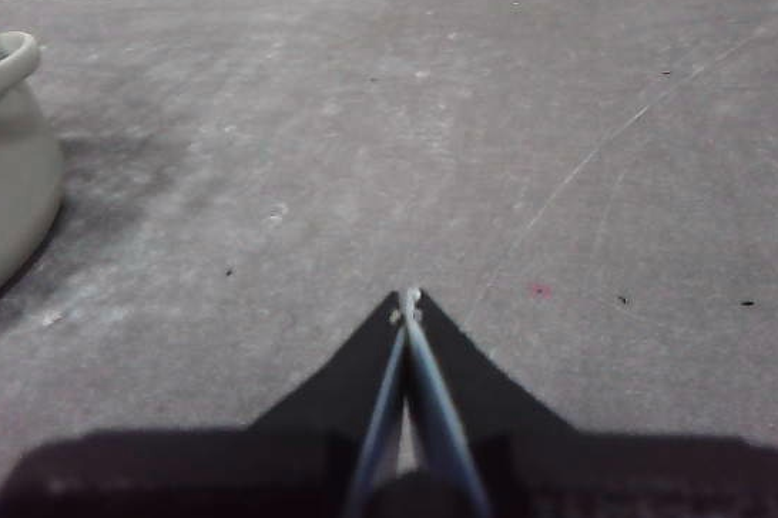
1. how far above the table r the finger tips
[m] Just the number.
0.119
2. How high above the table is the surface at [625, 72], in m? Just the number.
0.000
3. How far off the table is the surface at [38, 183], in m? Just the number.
0.047
